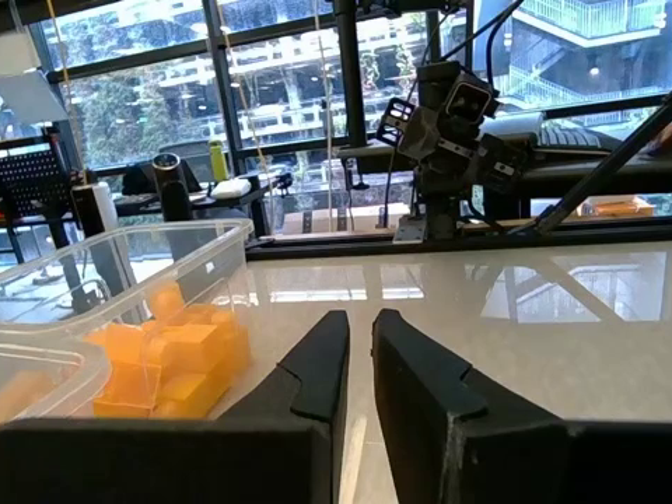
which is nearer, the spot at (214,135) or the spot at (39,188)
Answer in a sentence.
The spot at (39,188) is nearer the lens.
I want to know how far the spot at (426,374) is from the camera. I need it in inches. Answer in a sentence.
It's about 2.9 inches away.
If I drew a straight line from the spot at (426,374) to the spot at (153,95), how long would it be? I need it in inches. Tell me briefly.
About 155.4 inches.
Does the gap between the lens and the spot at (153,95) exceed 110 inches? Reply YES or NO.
YES
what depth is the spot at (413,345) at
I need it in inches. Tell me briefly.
Around 3.4 inches.
